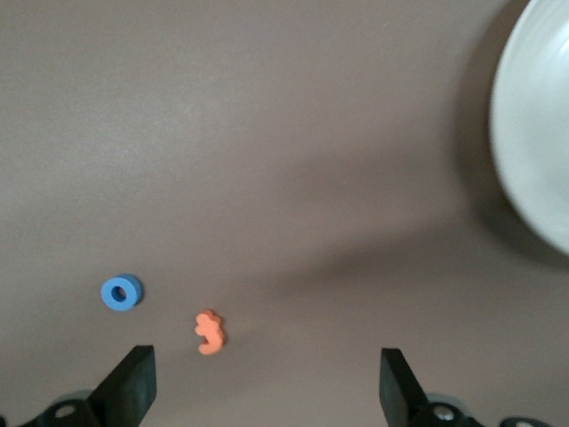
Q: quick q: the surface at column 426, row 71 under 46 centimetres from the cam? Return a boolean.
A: True
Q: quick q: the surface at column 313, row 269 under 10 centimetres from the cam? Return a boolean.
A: False
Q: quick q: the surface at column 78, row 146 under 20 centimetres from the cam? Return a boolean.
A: False
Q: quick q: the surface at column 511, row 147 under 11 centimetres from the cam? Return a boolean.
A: False
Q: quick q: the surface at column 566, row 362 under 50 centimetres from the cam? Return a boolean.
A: True
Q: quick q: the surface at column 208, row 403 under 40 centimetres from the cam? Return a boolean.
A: True
